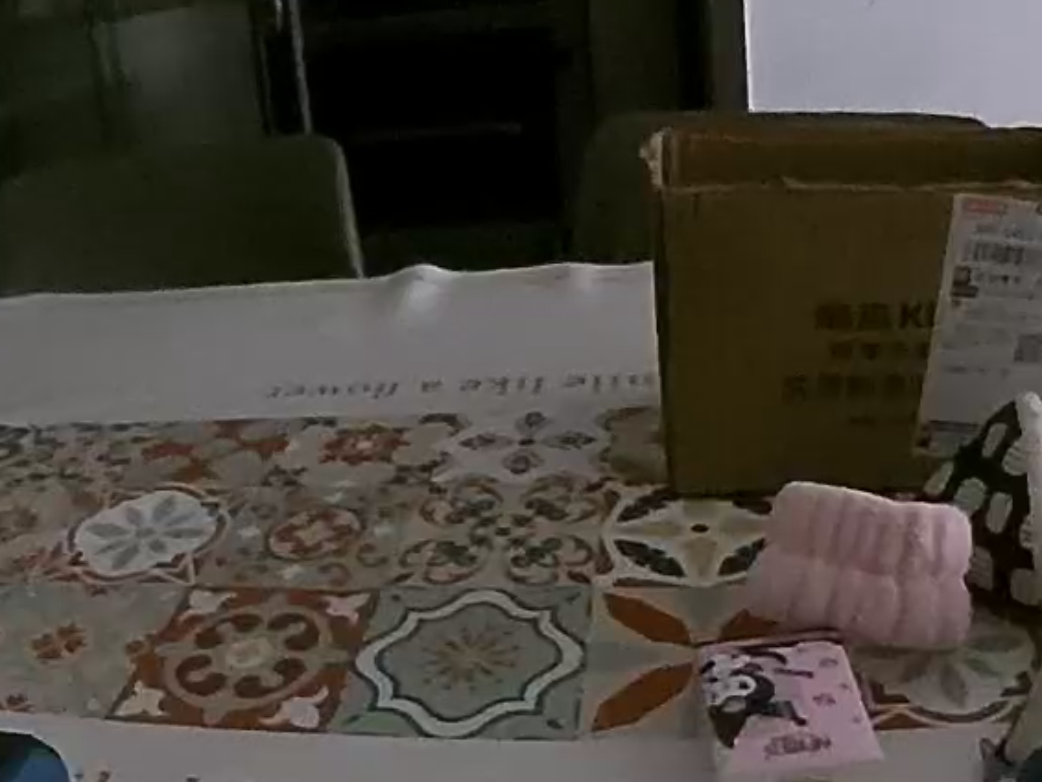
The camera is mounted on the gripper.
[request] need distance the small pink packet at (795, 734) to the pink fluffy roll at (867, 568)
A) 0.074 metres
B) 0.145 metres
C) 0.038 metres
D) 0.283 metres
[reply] A)
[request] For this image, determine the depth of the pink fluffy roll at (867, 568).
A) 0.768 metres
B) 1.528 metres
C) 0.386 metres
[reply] C)
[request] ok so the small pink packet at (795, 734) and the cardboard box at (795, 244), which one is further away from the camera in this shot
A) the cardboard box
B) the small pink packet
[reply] A)
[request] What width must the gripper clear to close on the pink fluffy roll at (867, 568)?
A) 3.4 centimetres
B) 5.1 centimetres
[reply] B)
